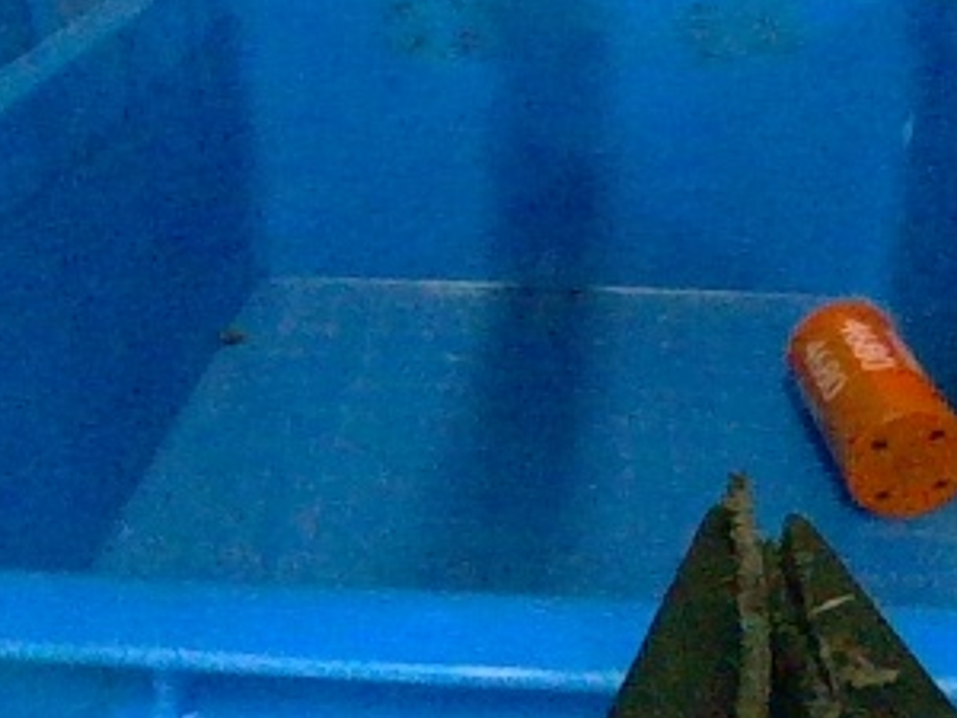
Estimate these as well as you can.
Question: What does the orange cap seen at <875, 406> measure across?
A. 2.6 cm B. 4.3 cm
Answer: B

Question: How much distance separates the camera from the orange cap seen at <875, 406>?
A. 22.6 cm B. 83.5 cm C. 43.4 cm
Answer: C

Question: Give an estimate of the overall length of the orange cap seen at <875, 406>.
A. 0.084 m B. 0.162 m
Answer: A

